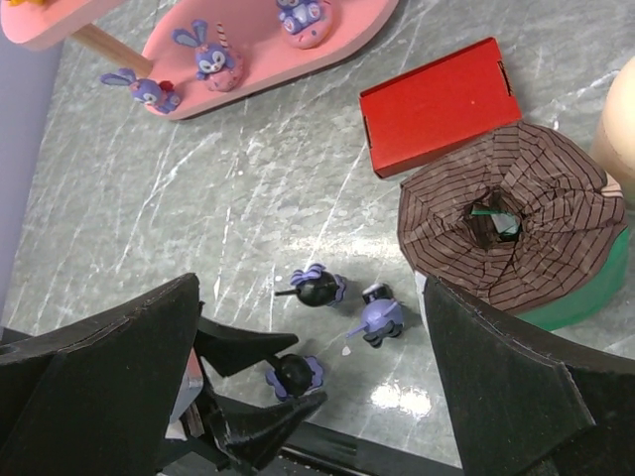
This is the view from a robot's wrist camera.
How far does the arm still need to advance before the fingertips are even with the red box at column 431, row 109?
223 millimeters
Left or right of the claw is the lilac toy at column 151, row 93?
left
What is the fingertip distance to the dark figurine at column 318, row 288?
186 millimeters
